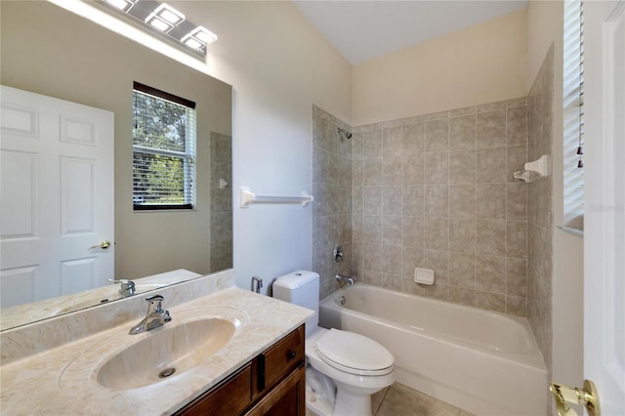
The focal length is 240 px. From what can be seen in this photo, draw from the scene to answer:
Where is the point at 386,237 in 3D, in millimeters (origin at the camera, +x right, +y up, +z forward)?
(761, -308, 2475)

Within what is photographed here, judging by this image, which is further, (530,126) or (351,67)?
(351,67)

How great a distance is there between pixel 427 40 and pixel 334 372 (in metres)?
2.78

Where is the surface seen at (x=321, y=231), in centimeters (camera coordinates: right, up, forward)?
(8, -22, 216)

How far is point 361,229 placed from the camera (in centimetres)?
261

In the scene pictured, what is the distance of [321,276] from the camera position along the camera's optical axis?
2154mm

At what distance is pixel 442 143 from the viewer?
219 centimetres

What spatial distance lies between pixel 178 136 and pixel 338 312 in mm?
1701

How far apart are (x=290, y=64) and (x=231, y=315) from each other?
1.73 metres

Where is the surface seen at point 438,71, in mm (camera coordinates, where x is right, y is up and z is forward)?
(1155, 1244, 2189)

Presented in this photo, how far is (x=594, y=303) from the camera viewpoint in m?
0.43

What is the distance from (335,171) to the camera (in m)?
2.37

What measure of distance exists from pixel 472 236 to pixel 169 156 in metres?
2.32

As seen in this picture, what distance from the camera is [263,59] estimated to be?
5.12 ft

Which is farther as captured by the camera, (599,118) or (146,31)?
(146,31)

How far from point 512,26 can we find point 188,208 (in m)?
2.71

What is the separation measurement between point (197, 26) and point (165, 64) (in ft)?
0.82

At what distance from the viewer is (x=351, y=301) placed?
2.46 metres

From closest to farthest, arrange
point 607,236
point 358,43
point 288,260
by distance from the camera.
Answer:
point 607,236 < point 288,260 < point 358,43

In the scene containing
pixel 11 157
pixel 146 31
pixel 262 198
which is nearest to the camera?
pixel 11 157

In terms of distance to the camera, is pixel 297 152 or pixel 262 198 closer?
pixel 262 198

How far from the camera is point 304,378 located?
1019 millimetres

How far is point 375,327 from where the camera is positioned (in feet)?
5.98
